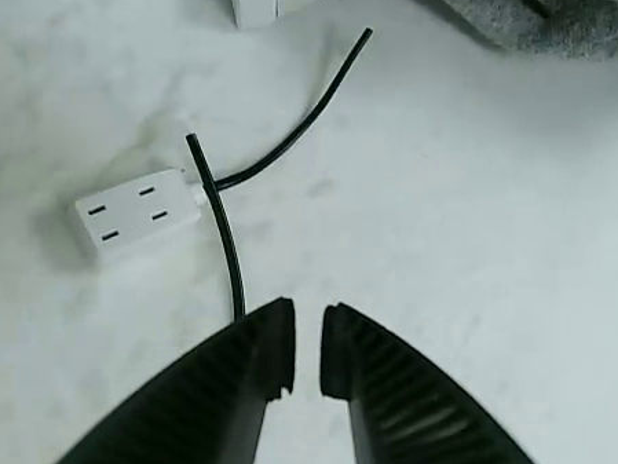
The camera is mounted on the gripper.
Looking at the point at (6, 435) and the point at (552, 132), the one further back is the point at (552, 132).
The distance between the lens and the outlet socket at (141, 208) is 26.9 centimeters.
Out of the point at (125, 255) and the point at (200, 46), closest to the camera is the point at (125, 255).
